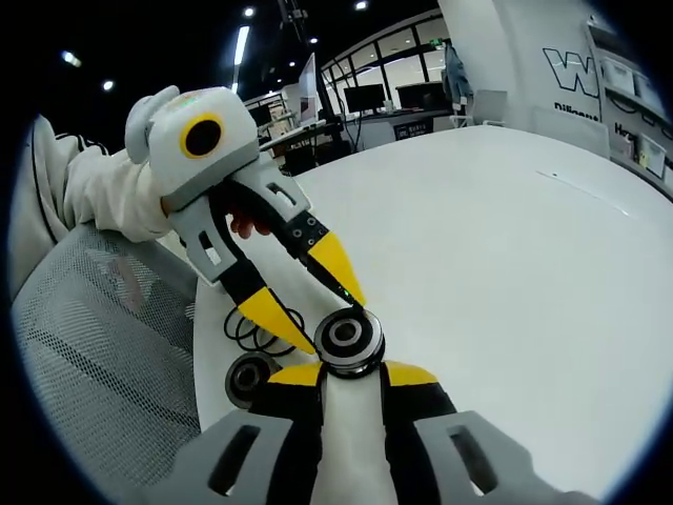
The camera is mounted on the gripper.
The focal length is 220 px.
distance camera to the spot at pixel (212, 341): 17 cm
closer: the spot at pixel (264, 350) or the spot at pixel (230, 285): The spot at pixel (230, 285)
the spot at pixel (168, 296) / the spot at pixel (212, 341) distance: 13 cm
the spot at pixel (255, 83) camera range: 326 cm
distance from the spot at pixel (209, 411) to the spot at pixel (255, 83): 521 cm
the spot at pixel (168, 296) distance from lens: 22 cm
